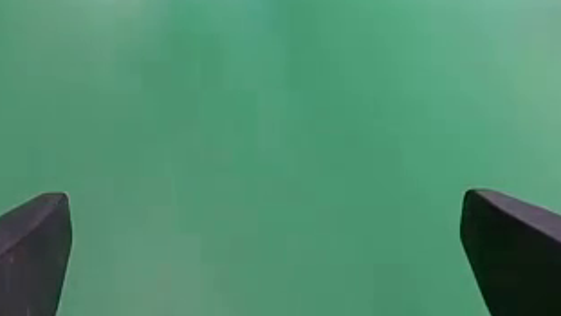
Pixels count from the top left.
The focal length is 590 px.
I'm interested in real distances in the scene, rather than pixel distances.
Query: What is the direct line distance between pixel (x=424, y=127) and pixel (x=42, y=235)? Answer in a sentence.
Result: Measured point to point, pixel (x=424, y=127) and pixel (x=42, y=235) are 19.8 cm apart.
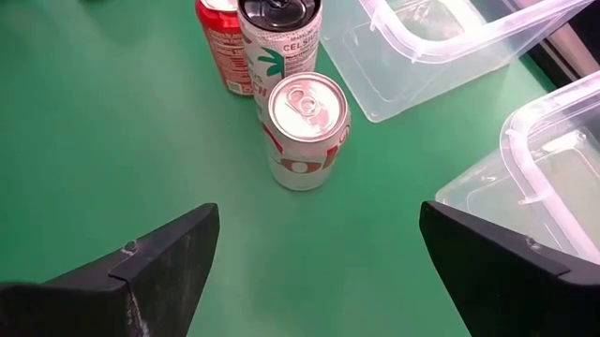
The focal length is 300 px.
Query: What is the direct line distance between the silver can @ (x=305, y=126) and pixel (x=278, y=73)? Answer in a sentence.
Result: Measured point to point, the silver can @ (x=305, y=126) and pixel (x=278, y=73) are 5.2 cm apart.
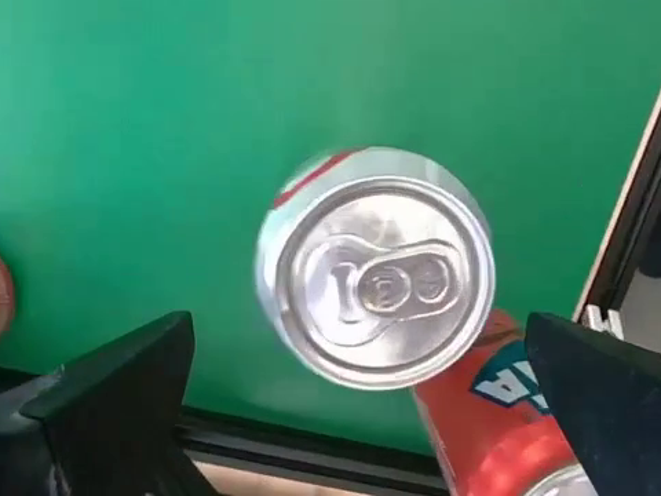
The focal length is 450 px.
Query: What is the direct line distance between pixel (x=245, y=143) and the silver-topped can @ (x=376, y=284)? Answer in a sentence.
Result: Measured point to point, pixel (x=245, y=143) and the silver-topped can @ (x=376, y=284) are 13.6 cm apart.
